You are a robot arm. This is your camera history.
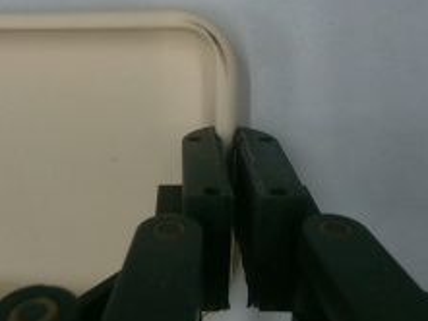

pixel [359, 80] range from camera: 0.108 m
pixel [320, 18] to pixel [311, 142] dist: 0.032 m
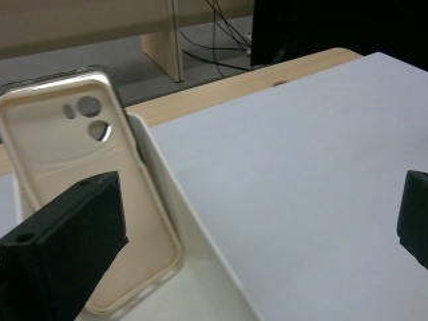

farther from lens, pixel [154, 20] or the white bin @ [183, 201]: Pixel [154, 20]
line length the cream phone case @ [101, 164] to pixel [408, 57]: 1.220 m
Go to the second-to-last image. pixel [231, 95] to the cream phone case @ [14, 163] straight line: 0.062 m
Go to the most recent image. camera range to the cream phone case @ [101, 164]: 0.245 m
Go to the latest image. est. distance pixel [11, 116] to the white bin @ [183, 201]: 0.142 m
